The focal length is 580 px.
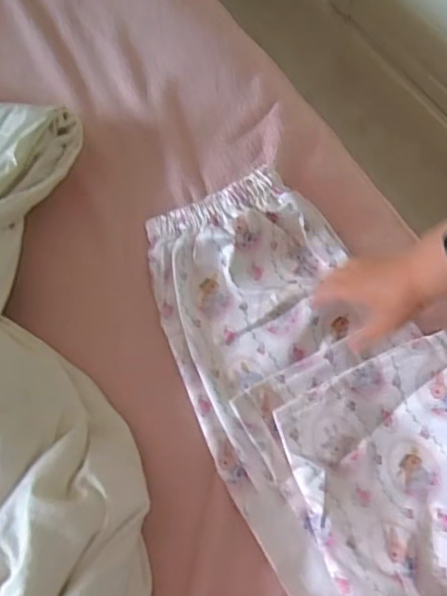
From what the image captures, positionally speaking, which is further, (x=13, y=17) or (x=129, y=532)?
(x=13, y=17)

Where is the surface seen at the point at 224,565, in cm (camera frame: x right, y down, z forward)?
(0.4, 26.1, 57.5)

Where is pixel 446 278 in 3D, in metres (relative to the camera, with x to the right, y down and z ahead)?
(0.181, -0.016, 0.452)

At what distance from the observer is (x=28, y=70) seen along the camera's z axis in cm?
78.9

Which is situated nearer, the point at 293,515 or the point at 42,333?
the point at 293,515

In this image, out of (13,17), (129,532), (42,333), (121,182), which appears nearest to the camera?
(129,532)

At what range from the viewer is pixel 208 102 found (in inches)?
29.57

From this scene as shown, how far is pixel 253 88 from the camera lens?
747mm

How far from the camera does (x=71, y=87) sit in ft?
2.507

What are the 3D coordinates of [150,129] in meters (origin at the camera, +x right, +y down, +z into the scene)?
(-0.089, -0.213, 0.737)

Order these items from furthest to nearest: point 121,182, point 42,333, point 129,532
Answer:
point 121,182
point 42,333
point 129,532

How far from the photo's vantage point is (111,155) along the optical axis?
729 mm

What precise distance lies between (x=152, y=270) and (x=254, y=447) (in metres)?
0.229

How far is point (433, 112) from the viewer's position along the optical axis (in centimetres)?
116.6

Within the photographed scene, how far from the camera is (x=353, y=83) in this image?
4.129 ft

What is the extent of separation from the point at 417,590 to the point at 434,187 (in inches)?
35.70

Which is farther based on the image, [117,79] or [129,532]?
[117,79]

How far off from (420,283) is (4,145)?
0.489 m

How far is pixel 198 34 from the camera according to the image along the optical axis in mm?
770

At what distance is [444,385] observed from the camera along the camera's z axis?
1.844ft

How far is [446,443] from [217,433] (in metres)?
0.227

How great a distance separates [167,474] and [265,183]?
0.334 meters

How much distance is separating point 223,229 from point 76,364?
21.3cm
